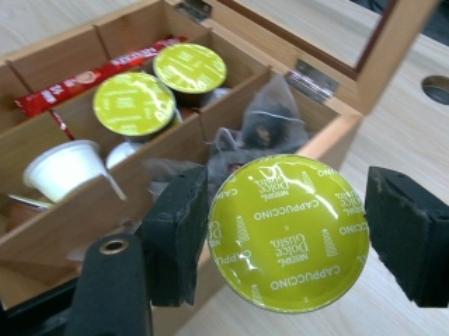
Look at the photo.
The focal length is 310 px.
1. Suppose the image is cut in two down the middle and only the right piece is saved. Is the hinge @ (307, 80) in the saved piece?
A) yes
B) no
A)
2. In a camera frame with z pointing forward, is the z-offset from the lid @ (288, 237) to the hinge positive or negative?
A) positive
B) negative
A)
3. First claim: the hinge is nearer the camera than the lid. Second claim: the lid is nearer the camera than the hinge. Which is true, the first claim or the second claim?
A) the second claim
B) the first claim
A)
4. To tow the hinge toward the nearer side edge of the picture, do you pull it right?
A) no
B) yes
B)
